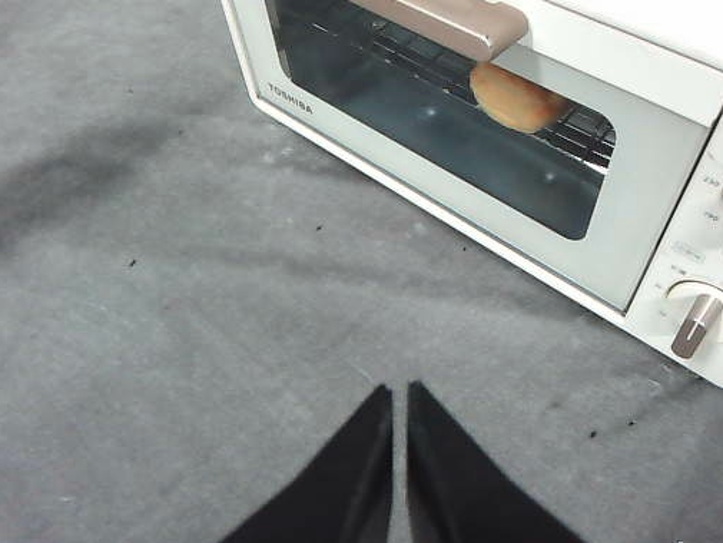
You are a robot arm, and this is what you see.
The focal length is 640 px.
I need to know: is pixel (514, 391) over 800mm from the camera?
no
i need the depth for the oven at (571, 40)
The oven at (571, 40) appears at a camera distance of 243mm.
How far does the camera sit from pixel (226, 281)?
The camera sees pixel (226, 281) at a depth of 419mm.
